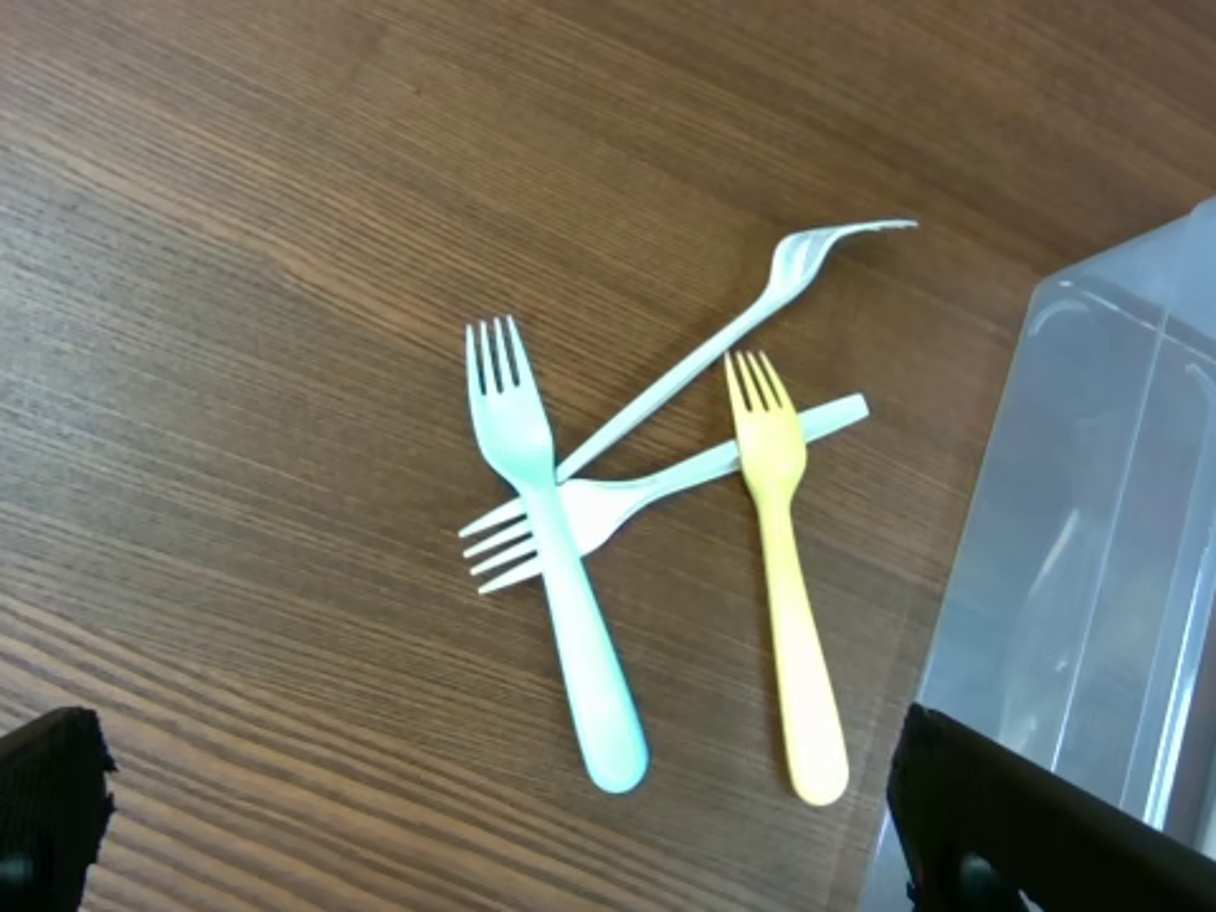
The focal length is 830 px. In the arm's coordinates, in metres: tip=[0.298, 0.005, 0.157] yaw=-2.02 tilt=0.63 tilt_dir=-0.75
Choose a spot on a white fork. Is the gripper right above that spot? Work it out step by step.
White fork: pixel (505, 401)
Going straight down, the gripper lands at: (386, 636)
Error right in the image: about 0.036 m
Error up in the image: about 0.075 m
Image right, in the arm's axes = (cos(yaw), sin(yaw)) = (cos(-2.02), sin(-2.02)) = (-0.434, -0.901)
Image up, in the arm's axes = (-sin(yaw), cos(yaw)) = (0.901, -0.434)
Move = error right * image right + error up * image up = 0.036 * (-0.434, -0.901) + 0.075 * (0.901, -0.434) = (0.052, -0.065) m
Target = tip + move = (0.298, 0.005) + (0.052, -0.065) = (0.350, -0.060) m
Distance to move = sqrt(0.052^2 + (-0.065)^2) = 0.083 m
Lined up (within 0.02 m)? 0.083 >= 0.02, so no
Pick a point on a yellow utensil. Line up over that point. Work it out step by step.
Yellow utensil: pixel (763, 409)
Going straight down, the gripper lands at: (386, 636)
Error right in the image: about 0.130 m
Error up in the image: about 0.078 m
Image right, in the arm's axes = (cos(yaw), sin(yaw)) = (cos(-2.02), sin(-2.02)) = (-0.434, -0.901)
Image up, in the arm's axes = (-sin(yaw), cos(yaw)) = (0.901, -0.434)
Move = error right * image right + error up * image up = 0.130 * (-0.434, -0.901) + 0.078 * (0.901, -0.434) = (0.014, -0.151) m
Target = tip + move = (0.298, 0.005) + (0.014, -0.151) = (0.312, -0.146) m
Distance to move = sqrt(0.014^2 + (-0.151)^2) = 0.152 m
Already lined up (within 0.02 m)? 0.152 >= 0.02, so no
